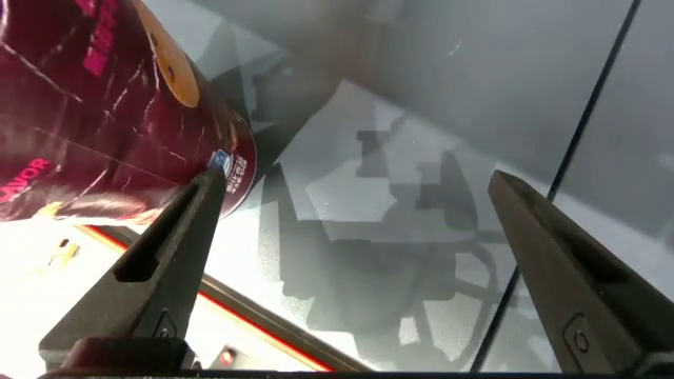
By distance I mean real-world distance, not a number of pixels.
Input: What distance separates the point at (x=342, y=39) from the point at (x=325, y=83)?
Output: A string stretched from the point at (x=342, y=39) to the point at (x=325, y=83) would measure 2.9 cm.
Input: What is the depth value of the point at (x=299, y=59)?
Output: The distance from the camera to the point at (x=299, y=59) is 21.0 cm.
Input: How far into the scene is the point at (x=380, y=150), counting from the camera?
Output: The camera sees the point at (x=380, y=150) at a depth of 20.0 cm.
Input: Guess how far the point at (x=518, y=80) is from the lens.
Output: From the viewpoint of this photo, the point at (x=518, y=80) is 19.7 cm away.
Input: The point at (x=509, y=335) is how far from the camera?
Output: The distance from the camera to the point at (x=509, y=335) comes out to 17.8 cm.
